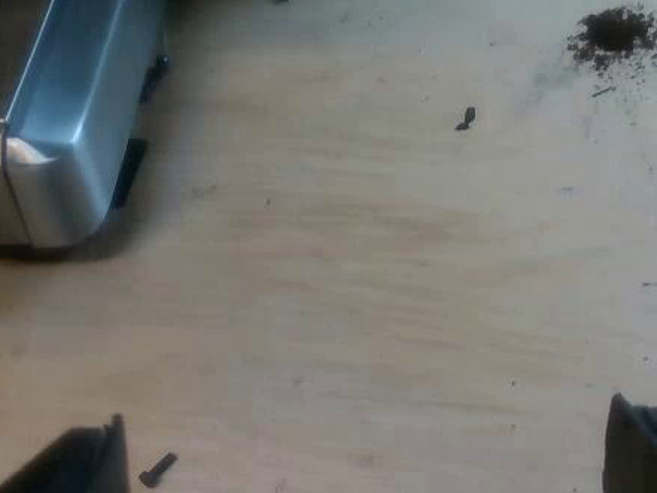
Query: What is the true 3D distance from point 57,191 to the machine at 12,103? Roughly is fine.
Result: They're about 3 centimetres apart.
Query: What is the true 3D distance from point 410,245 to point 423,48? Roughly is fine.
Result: They're about 11 centimetres apart.
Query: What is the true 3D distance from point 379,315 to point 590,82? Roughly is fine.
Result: They're about 14 centimetres apart.
